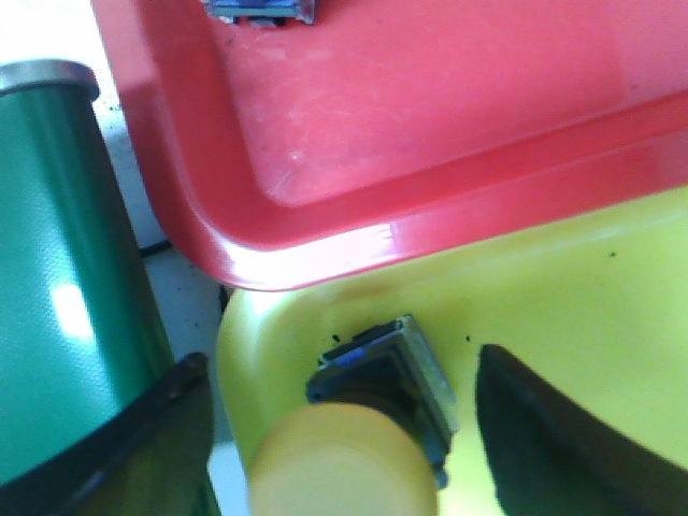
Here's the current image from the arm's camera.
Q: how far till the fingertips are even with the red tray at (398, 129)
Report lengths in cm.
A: 7.6
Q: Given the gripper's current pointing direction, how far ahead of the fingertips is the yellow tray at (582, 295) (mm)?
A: 53
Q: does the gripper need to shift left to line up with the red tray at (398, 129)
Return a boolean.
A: False
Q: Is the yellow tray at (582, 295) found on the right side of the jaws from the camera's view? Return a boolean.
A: True
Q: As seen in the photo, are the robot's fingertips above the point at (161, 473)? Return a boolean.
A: True
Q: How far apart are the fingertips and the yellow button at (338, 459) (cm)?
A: 2.0
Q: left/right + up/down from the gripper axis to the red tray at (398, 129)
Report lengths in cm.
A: right by 1.5, up by 4.6
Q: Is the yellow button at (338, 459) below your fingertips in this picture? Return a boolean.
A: True
